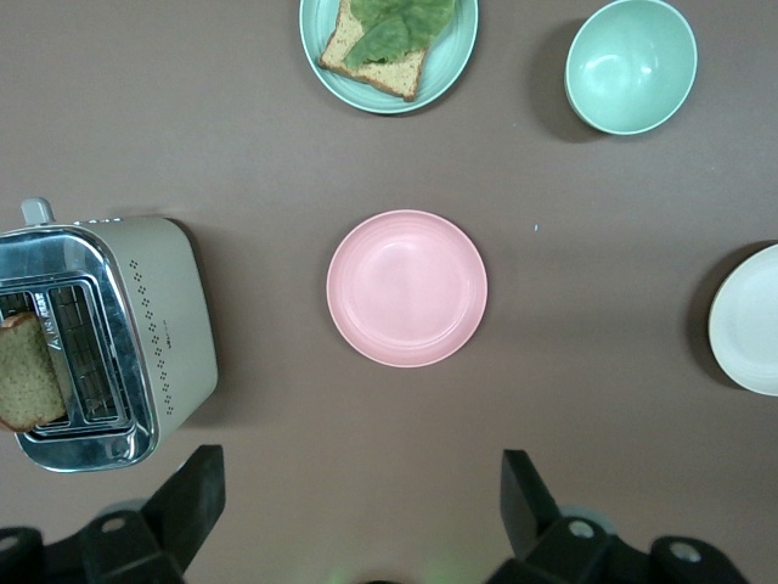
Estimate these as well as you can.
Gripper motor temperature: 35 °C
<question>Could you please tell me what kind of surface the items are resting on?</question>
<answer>A plain greyish-brown tabletop</answer>
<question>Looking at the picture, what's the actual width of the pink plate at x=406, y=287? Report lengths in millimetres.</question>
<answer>201</answer>
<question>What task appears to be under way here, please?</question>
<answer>The robot seems to be making a sandwich or toast.</answer>
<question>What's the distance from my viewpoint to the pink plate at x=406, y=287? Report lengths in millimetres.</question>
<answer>604</answer>
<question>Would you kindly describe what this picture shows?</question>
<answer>Seen from above, a toaster holding bread, a pink plate, a turquoise plate with bread and a green leaf, a turquoise bowl and a white dish sit on a plain surface, with dark gripper parts at the bottom edge.</answer>
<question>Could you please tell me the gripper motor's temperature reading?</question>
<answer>35 °C</answer>
